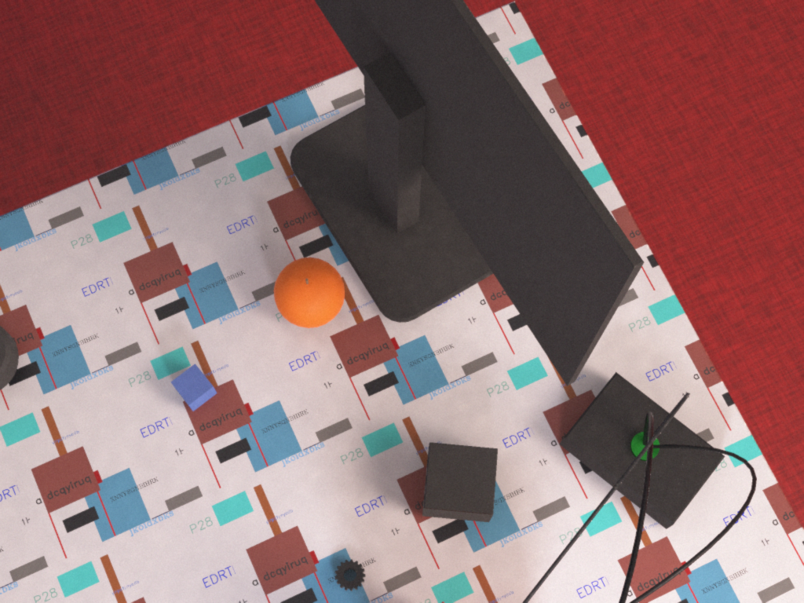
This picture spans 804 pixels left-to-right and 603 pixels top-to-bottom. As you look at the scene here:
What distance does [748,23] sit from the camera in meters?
2.17

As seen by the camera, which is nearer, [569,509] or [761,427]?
[569,509]

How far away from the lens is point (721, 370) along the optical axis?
6.585 ft

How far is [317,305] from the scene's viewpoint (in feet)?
4.08

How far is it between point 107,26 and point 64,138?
0.678ft

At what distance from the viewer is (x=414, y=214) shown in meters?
1.29

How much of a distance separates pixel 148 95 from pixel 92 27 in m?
0.15

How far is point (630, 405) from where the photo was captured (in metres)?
1.24

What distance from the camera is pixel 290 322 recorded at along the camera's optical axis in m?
1.27

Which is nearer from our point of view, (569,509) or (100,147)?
(569,509)

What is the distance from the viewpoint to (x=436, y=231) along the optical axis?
1.31m

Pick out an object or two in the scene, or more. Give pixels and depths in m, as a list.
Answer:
- monitor (479, 170): 1.021 m
- cube (194, 387): 1.249 m

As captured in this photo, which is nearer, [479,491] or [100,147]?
[479,491]

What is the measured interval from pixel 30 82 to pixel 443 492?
4.099 ft

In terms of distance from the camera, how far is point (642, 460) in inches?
48.21

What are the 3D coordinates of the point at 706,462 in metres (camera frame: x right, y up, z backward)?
(0.281, -0.148, -1.226)

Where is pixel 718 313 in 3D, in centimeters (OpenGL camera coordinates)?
(48.5, -1.9, -203.3)

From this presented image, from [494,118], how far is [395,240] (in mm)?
407
